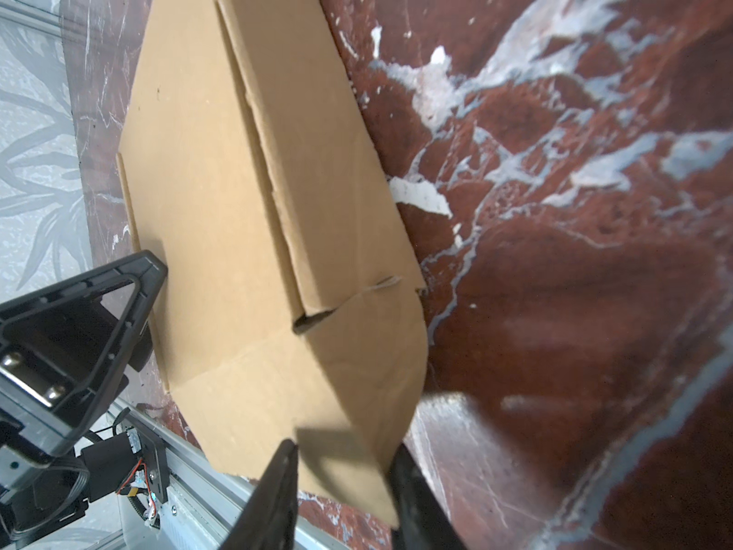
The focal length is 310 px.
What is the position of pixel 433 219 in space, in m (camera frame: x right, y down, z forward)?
(0.023, -0.018, 0.113)

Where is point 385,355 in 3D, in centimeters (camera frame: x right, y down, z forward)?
(0.5, 2.2, 8.9)

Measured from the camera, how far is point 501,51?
0.10 metres

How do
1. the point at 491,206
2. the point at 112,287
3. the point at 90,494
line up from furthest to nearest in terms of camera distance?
the point at 90,494 → the point at 112,287 → the point at 491,206

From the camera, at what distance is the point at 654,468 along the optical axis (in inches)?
3.27

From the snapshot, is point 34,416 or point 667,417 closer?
point 667,417

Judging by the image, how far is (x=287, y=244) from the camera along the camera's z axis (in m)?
0.08

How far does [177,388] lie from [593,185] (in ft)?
0.65

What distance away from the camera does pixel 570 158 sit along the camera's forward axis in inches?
3.45

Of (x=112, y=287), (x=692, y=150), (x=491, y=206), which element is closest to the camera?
(x=692, y=150)

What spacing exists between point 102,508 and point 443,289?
850 millimetres

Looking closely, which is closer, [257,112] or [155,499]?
[257,112]

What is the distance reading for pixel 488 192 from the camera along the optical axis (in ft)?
0.33

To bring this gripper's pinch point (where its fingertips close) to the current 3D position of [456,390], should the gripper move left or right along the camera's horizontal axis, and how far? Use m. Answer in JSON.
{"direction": "right", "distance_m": 0.040}

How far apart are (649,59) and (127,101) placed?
0.44 meters

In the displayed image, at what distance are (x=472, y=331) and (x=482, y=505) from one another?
0.187 ft

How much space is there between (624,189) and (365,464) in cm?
9.0

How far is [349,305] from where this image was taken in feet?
0.28

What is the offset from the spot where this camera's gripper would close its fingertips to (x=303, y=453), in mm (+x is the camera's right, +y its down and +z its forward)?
(-12, 1, 1)

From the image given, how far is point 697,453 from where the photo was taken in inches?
3.09

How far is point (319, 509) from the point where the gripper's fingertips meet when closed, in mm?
104

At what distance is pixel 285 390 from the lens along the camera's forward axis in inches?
3.52

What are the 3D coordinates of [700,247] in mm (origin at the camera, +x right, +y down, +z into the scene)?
(73, -6, 75)

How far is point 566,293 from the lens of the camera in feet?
0.30

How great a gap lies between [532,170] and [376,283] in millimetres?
54

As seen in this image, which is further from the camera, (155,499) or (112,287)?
(155,499)

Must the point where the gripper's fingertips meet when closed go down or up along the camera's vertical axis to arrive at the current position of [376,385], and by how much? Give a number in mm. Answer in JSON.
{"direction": "up", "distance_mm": 23}
